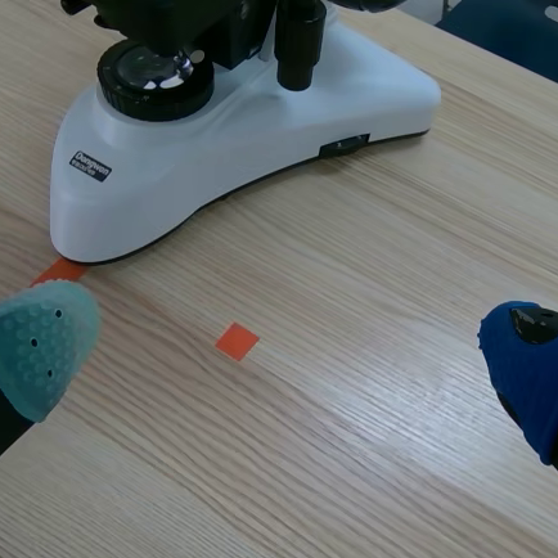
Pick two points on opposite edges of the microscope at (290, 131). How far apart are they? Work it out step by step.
Physical span ≈ 25.9 cm
Edges: (59, 131), (426, 131)
Span in pixels = 426 - 59 = 367 px
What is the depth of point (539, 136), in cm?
43.2
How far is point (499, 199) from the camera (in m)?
0.389
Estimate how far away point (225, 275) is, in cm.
32.3
